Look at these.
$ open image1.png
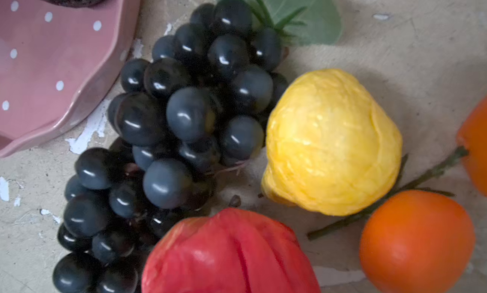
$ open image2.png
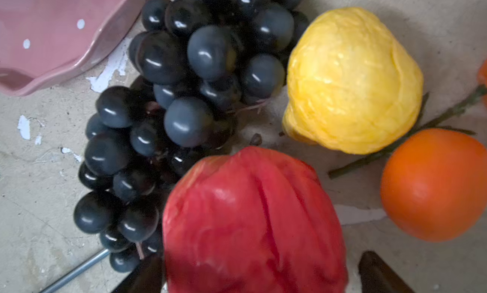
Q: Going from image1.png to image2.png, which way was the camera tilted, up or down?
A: down
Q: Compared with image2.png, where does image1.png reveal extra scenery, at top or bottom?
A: top
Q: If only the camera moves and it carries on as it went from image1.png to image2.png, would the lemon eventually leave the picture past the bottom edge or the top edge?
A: the top edge
